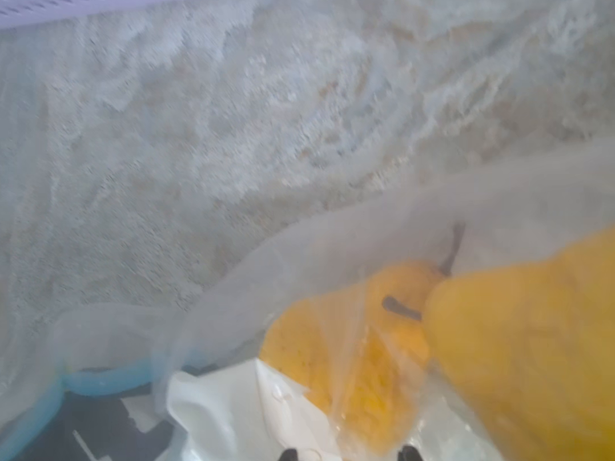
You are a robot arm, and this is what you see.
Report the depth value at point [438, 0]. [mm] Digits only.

186

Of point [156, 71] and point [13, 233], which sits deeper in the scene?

point [13, 233]

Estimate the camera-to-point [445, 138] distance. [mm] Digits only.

183

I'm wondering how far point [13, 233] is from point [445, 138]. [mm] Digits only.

360

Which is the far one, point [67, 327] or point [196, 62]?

point [67, 327]

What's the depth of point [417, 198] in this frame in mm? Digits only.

189

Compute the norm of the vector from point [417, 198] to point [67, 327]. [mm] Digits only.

286

